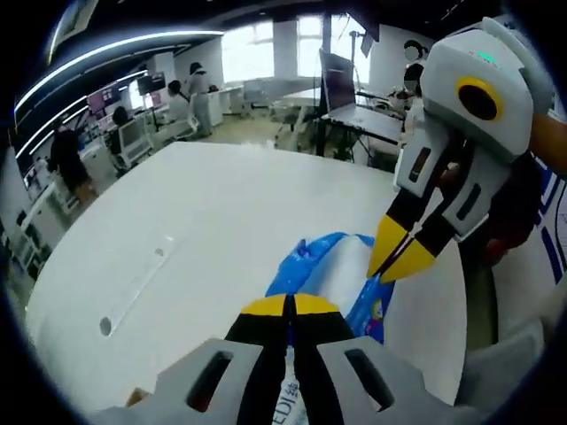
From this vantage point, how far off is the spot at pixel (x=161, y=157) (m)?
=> Roughly 0.67 metres from the viewpoint.
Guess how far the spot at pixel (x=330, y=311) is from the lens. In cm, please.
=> 8 centimetres.
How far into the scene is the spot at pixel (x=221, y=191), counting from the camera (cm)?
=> Somewhere near 45 centimetres.
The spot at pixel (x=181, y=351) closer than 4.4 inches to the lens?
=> no
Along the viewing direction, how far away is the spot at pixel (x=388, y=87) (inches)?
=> Depth: 121 inches.
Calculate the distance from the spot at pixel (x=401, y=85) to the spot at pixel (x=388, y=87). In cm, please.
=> Just about 33 centimetres.
